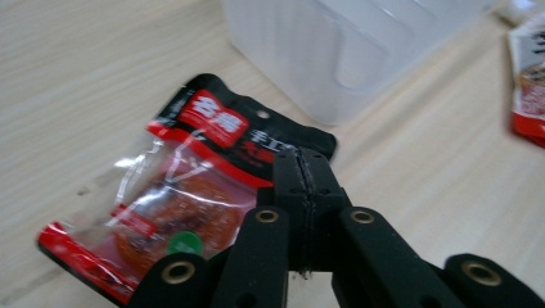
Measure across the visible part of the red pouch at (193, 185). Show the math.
True size: about 15.2 cm
Opposite edges: (92, 287), (270, 109)
Size in pixels = sqrt((270 - 92)^2 + (287 - 109)^2) = 252 px
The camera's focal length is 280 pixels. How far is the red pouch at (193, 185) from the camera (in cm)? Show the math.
Depth = focal length * true size / size in pixels = 280 * 15.2 / 252 = 16.9 cm
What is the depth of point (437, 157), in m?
0.20
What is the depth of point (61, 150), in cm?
18.5
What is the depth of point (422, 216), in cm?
18.3
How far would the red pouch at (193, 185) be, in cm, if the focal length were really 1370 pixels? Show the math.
Depth = focal length * true size / size in pixels = 1370 * 15.2 / 252 = 82.6 cm
